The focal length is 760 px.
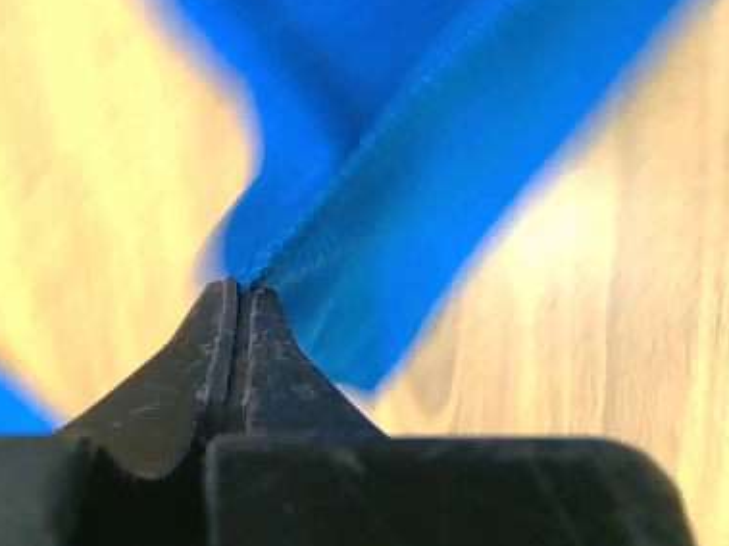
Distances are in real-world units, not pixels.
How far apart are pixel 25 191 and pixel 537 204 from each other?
21.8cm

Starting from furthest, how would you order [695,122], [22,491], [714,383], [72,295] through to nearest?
[72,295] > [714,383] > [695,122] > [22,491]

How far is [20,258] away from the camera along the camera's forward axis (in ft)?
1.11

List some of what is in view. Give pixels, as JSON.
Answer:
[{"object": "hem", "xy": [422, 110]}]

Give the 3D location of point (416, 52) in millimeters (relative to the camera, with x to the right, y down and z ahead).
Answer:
(17, -73, 248)

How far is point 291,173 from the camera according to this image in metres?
0.28

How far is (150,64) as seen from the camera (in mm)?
281

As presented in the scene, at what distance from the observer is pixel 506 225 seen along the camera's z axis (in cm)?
27.2

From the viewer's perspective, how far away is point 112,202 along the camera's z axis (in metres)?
0.31

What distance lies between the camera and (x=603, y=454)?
3.6 cm

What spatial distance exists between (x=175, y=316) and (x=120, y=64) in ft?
0.36

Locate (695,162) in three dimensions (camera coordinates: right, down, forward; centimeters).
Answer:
(10.3, -3.5, 24.8)

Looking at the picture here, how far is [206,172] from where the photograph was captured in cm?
29.4

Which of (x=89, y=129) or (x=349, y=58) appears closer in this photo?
(x=349, y=58)

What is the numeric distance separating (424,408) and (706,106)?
0.15 m

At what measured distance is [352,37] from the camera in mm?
256

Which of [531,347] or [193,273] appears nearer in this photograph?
[531,347]

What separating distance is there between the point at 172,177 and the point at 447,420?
0.483 feet
